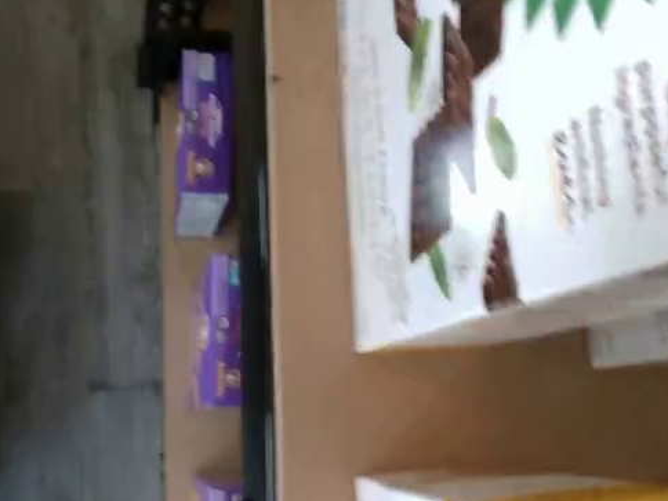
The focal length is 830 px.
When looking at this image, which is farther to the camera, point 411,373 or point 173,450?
point 173,450

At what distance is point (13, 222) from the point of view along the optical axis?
3.250 ft

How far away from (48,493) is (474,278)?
865mm

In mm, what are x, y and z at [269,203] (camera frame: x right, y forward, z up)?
(-24, 311, 18)

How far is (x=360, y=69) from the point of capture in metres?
0.292

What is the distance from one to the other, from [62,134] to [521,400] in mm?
846

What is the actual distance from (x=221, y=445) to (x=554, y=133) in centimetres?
83.0

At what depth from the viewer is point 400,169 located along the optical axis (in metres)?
0.247

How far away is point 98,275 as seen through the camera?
39.50 inches

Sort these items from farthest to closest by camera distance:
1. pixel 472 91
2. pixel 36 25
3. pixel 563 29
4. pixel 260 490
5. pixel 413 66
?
pixel 36 25 > pixel 260 490 > pixel 413 66 > pixel 472 91 > pixel 563 29

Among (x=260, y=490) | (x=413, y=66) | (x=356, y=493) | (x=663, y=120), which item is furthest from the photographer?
(x=260, y=490)

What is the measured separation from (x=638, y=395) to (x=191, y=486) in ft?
2.260

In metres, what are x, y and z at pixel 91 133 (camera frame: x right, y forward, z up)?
(-0.302, 1.038, 0.146)

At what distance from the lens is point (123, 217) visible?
102.6 centimetres

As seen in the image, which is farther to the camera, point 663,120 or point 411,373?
point 411,373

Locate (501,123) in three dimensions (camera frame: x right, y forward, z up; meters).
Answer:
(0.036, 0.183, 0.027)

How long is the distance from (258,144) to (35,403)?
734 mm

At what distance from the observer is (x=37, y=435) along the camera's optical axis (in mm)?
948

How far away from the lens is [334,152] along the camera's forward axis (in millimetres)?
315

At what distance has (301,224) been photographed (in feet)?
1.004

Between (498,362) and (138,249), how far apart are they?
772 millimetres

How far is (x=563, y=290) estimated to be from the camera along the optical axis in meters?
0.162

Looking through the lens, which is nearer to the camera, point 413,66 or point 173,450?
point 413,66
